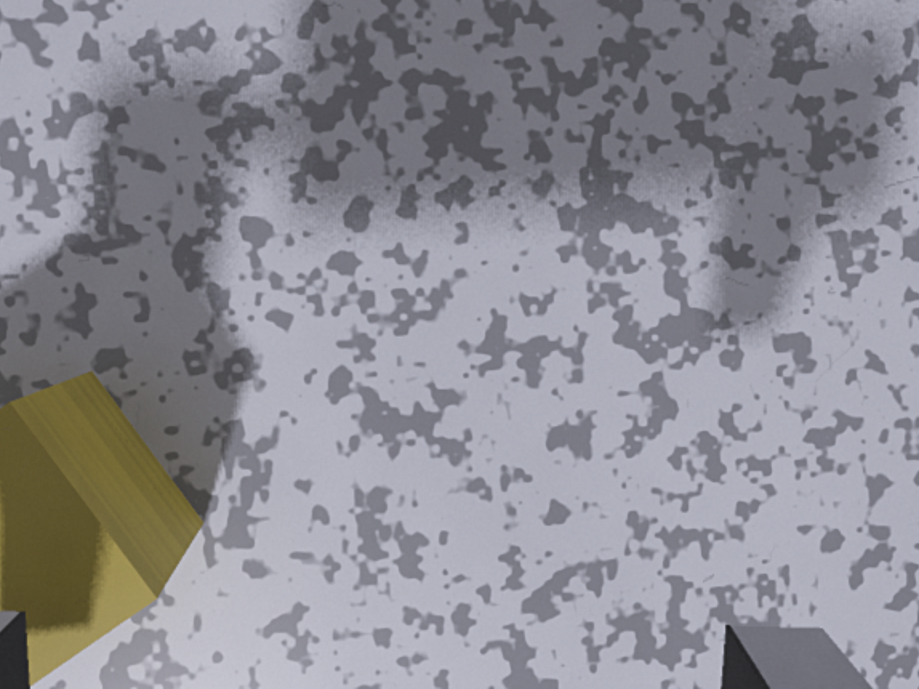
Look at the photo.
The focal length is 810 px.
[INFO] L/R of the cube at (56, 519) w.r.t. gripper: Left
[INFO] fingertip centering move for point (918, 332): Right 126mm, up 40mm
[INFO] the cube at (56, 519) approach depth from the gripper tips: 18mm
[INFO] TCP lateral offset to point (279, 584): Left 28mm
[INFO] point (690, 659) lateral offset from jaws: Right 70mm
